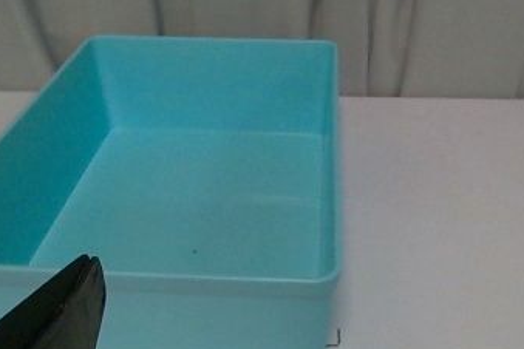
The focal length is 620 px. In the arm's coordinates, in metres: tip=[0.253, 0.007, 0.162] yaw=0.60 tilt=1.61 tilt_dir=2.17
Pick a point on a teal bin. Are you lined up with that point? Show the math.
Teal bin: at (206, 237)
Spot straight below the gripper: below the picture
Gap right in the picture ≈ -0.066 m
Gap up in the picture ≈ 0.309 m
Picture right, in the arm's axes = (cos(yaw), sin(yaw)) = (cos(0.60), sin(0.60)) = (0.825, 0.565)
Picture up, in the arm's axes = (-sin(yaw), cos(yaw)) = (-0.565, 0.825)
Move = gap right · picture right + gap up · picture up = -0.066 · (0.825, 0.565) + 0.309 · (-0.565, 0.825) = (-0.229, 0.218) m
Target = tip + move = (0.253, 0.007) + (-0.229, 0.218) = (0.024, 0.225) m
Length of the move = √((-0.229)² + 0.218²) = 0.316 m
Lined up (within 0.02 m)? 0.316 ≥ 0.02, so no
